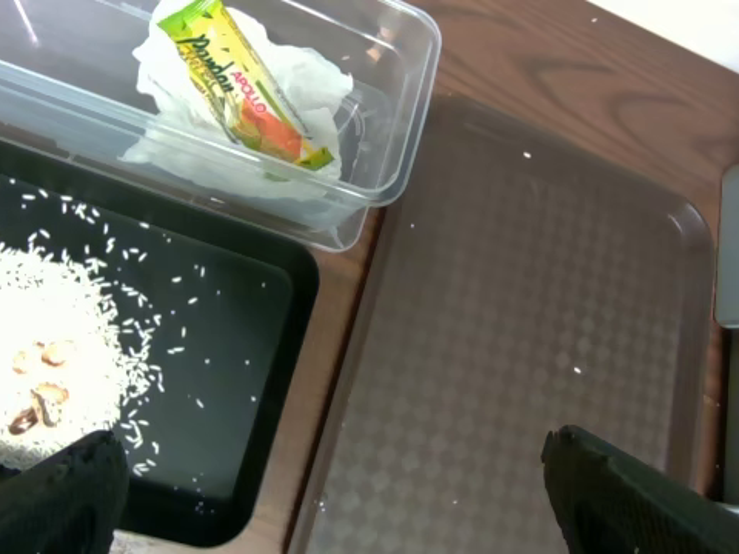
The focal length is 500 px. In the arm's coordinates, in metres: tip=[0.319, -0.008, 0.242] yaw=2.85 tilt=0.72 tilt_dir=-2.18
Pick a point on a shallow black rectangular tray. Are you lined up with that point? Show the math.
Shallow black rectangular tray: pixel (251, 322)
Spot straight below the gripper: (229, 407)
Offset right in the picture ~ 0.012 m
Offset up in the picture ~ 0.057 m
Picture right, in the arm's axes = (cos(yaw), sin(yaw)) = (cos(2.85), sin(2.85)) = (-0.958, 0.287)
Picture up, in the arm's axes = (-sin(yaw), cos(yaw)) = (-0.287, -0.958)
Move = offset right * picture right + offset up * picture up = 0.012 * (-0.958, 0.287) + 0.057 * (-0.287, -0.958) = (-0.028, -0.051) m
Target = tip + move = (0.319, -0.008) + (-0.028, -0.051) = (0.291, -0.059) m
Length of the move = sqrt((-0.028)**2 + (-0.051)**2) = 0.058 m
Lined up (within 0.02 m)? 0.058 >= 0.02, so no
